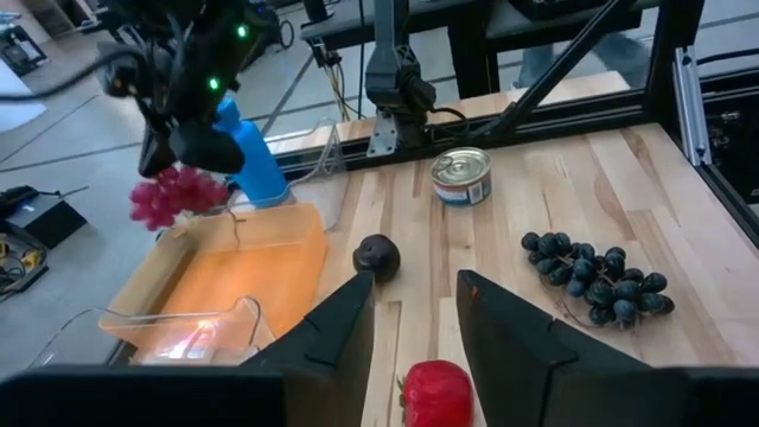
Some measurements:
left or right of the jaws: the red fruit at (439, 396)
right
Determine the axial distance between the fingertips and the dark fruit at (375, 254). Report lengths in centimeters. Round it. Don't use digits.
thirty-two centimetres
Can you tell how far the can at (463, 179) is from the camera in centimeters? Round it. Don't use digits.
fifty-two centimetres
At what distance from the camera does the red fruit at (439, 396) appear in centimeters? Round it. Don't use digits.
thirty centimetres
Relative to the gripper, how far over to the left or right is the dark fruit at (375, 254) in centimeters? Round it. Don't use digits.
left: two centimetres
